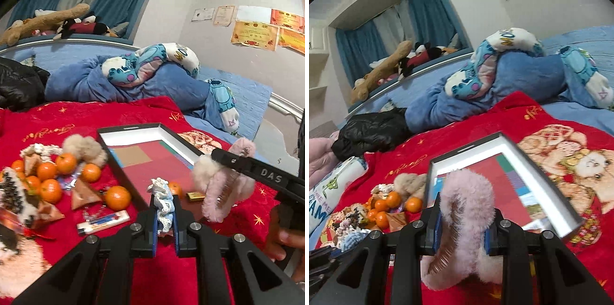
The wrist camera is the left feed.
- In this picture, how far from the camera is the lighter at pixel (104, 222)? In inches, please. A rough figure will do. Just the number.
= 7
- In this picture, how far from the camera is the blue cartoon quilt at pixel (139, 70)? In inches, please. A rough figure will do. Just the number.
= 26
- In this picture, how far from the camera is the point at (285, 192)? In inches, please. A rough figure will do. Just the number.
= 3
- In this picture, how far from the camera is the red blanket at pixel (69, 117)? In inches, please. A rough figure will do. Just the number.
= 19
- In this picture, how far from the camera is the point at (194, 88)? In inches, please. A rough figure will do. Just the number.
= 27
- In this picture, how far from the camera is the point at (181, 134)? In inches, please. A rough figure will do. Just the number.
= 19
